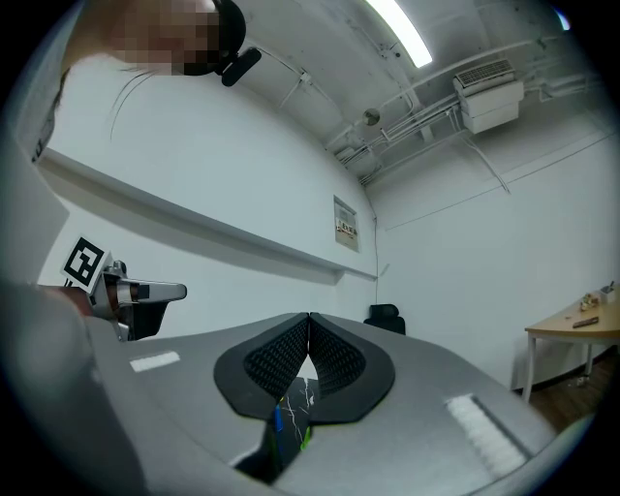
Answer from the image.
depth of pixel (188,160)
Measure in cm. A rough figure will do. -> 57 cm
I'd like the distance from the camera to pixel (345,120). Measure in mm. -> 1435 mm
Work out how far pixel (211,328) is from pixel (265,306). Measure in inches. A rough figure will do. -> 13 in
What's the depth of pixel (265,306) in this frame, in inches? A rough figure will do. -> 33 in
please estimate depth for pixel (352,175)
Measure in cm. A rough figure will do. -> 204 cm
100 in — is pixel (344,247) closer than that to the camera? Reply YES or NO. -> YES
